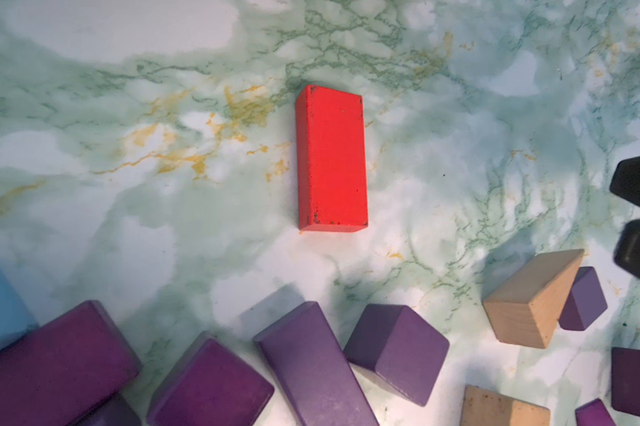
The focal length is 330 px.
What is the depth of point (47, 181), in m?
0.122
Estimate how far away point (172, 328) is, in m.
0.133
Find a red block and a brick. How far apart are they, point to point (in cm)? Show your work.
Red block: pixel (329, 112), depth ~ 15.3 cm
Brick: pixel (395, 345), depth ~ 13.8 cm
Difference in the image plane ~ 10.0 cm
Depth difference = 15.3 - 13.8 = 1.5 cm
Distance = sqrt(difference in the image plane**2 + depth difference**2) = sqrt(10.0**2 + 1.5**2) = 10.1 cm
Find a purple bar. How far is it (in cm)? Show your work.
Pixel: (299, 347)
Opposite edges: (290, 402), (351, 370)
Size in the image = sqrt((351 - 290)**2 + (402 - 370)**2) = 69 px
True size ~ 2.9 cm
Distance from the camera = focal length * true size / size in the image = 330 * 2.9 / 69 = 13.9 cm
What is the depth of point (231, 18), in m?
0.155
